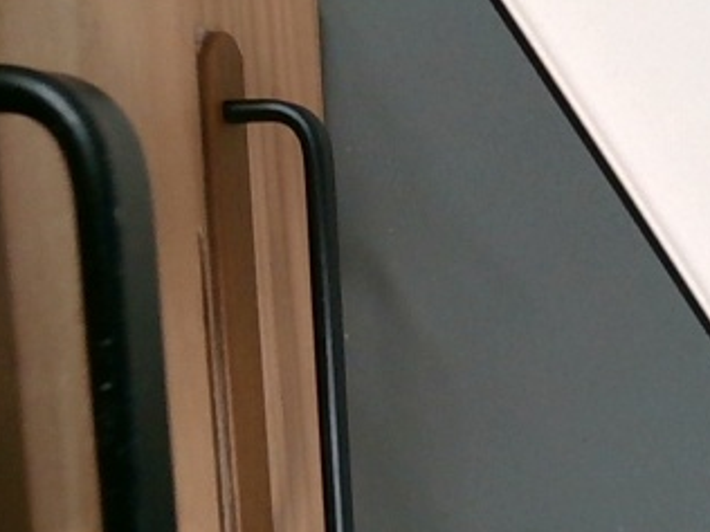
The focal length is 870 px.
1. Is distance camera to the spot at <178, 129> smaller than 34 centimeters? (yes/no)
Yes.
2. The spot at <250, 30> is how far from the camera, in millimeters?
297 millimeters.
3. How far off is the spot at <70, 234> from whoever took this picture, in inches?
6.7 inches.
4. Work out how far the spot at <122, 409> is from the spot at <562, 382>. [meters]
0.294 meters.
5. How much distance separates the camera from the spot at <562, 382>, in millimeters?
391 millimeters.
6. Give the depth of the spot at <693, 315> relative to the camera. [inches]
14.7 inches.
